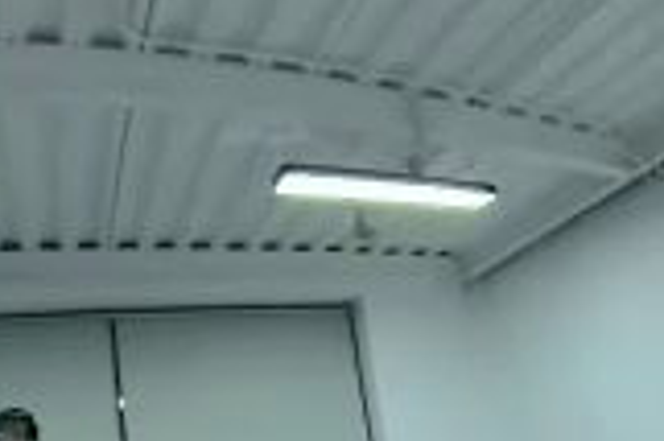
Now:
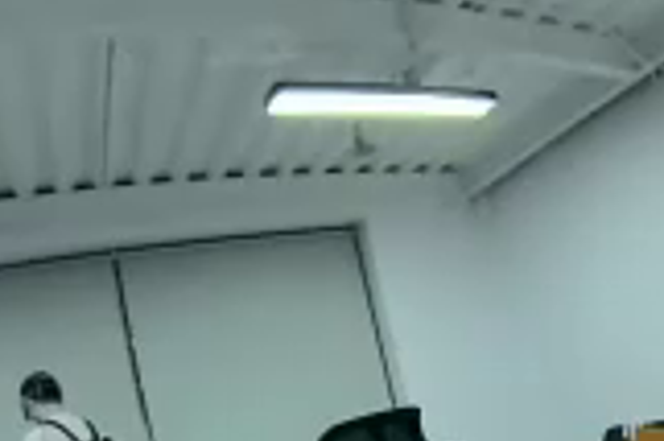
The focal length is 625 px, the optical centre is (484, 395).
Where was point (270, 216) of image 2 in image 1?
[268, 289]
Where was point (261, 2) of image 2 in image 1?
[277, 86]
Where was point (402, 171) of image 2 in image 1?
[400, 253]
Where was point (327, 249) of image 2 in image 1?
[323, 326]
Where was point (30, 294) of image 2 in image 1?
[25, 346]
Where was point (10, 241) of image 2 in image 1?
[10, 291]
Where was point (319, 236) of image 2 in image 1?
[316, 313]
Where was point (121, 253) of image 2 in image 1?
[119, 314]
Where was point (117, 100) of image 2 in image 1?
[129, 167]
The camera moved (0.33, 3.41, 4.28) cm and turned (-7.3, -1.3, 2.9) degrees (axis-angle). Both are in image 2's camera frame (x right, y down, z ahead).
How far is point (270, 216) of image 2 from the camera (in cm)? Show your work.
Same point in image 1: (268, 289)
Lens distortion: too large to triangulate
Depth by eye ≈ 444.2 cm
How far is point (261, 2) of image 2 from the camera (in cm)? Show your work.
Same point in image 1: (277, 86)
Lens distortion: too large to triangulate
Depth by eye ≈ 239.0 cm
